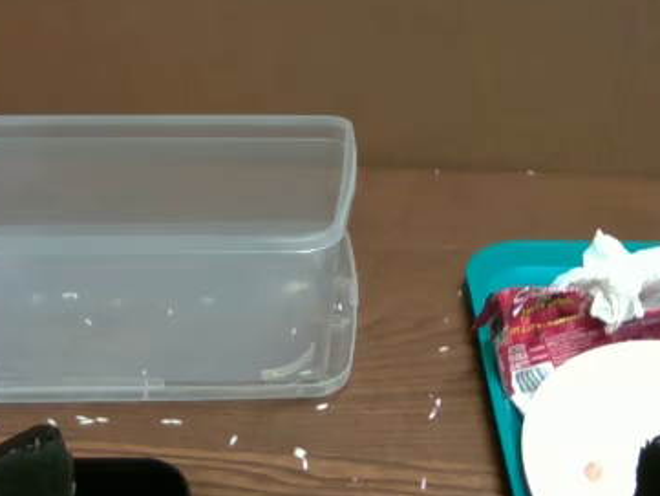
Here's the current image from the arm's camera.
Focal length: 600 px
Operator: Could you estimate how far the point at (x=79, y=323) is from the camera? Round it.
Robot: The camera is 0.37 m from the point at (x=79, y=323).
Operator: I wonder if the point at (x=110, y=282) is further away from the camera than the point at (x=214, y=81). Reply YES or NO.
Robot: NO
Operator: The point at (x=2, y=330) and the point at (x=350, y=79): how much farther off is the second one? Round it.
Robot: By about 0.18 m.
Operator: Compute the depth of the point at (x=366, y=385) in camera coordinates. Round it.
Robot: Approximately 0.34 m.
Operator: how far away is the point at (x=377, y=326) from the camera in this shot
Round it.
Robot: Around 0.39 m.
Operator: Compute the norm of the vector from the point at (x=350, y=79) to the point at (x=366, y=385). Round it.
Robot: Somewhere around 0.33 m.
